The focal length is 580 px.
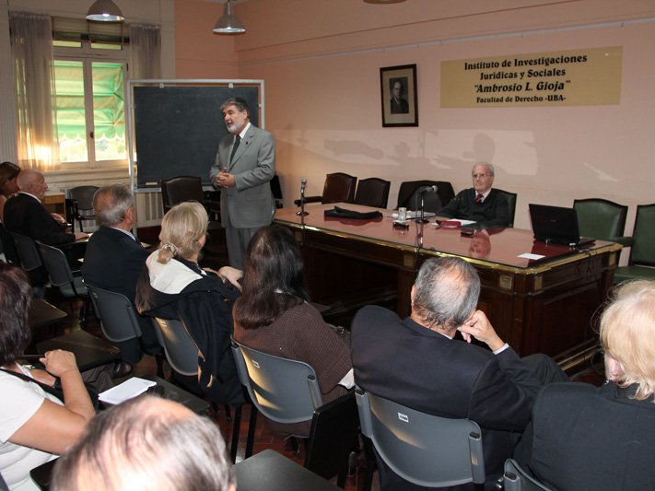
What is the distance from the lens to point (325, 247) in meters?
4.52

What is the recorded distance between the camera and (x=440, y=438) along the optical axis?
1.71 m

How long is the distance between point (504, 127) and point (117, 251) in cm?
392

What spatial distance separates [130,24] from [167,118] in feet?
7.12

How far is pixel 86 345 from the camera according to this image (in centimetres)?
238

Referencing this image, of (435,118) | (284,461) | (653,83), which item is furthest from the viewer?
(435,118)

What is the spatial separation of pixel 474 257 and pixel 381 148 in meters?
3.67

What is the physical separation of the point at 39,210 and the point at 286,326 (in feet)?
9.89

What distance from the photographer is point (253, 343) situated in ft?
7.28

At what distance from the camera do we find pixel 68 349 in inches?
92.2

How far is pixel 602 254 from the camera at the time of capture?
367 cm

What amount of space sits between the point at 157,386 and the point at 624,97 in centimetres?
443

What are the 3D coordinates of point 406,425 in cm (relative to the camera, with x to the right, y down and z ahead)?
(24, 54, 176)

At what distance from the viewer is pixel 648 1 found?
4.54 metres

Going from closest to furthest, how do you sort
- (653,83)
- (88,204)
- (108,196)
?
(108,196) < (653,83) < (88,204)

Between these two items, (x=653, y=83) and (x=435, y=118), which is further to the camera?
(x=435, y=118)

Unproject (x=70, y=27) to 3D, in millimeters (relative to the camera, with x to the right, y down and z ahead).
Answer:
(-3323, -2822, 7519)

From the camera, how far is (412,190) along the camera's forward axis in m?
6.22

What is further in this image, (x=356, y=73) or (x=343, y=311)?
(x=356, y=73)

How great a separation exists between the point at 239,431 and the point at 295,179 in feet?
19.0

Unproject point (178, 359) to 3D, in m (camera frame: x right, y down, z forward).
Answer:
(-0.70, 0.54, 2.75)

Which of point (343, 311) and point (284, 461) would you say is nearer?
point (284, 461)

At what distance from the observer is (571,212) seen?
11.7 ft
